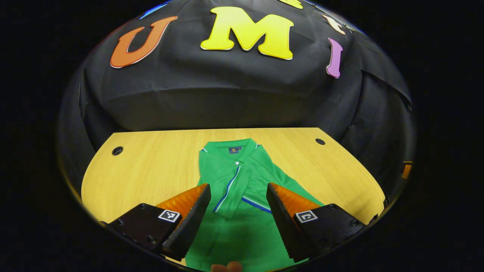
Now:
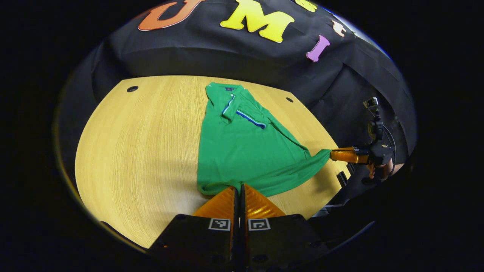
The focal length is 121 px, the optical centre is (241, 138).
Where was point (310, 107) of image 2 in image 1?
[341, 138]
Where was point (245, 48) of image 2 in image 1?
[246, 79]
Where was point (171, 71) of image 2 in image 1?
[160, 124]
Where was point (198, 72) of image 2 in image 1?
[193, 123]
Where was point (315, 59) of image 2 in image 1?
[337, 74]
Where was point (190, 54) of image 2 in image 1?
[176, 100]
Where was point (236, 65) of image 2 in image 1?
[240, 106]
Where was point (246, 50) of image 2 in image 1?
[248, 81]
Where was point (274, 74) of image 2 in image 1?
[295, 109]
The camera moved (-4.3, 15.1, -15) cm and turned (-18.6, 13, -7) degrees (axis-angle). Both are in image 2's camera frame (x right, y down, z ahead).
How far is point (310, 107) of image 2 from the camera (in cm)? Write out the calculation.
In image 1: (341, 138)
Lens distortion: too large to triangulate
Depth ≈ 87.4 cm
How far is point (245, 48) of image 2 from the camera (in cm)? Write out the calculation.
In image 1: (246, 79)
Lens distortion: too large to triangulate
Depth ≈ 43.4 cm
